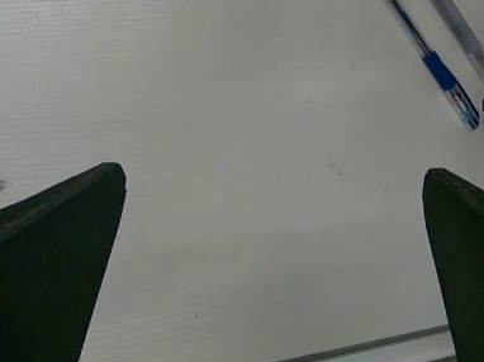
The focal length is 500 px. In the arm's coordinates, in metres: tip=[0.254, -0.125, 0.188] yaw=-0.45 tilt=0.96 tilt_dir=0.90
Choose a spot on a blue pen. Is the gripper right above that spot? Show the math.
Blue pen: pixel (444, 79)
Spot straight below the gripper: (200, 156)
Offset right in the image: about 0.168 m
Offset up in the image: about 0.054 m
Image right, in the arm's axes = (cos(yaw), sin(yaw)) = (cos(-0.45), sin(-0.45)) = (0.900, -0.435)
Image up, in the arm's axes = (-sin(yaw), cos(yaw)) = (0.435, 0.900)
Move = offset right * image right + offset up * image up = 0.168 * (0.900, -0.435) + 0.054 * (0.435, 0.900) = (0.175, -0.024) m
Goal = tip + move = (0.254, -0.125) + (0.175, -0.024) = (0.429, -0.149) m
Length of the move = sqrt(0.175^2 + (-0.024)^2) = 0.177 m
Lined up (within 0.02 m)? 0.177 >= 0.02, so no
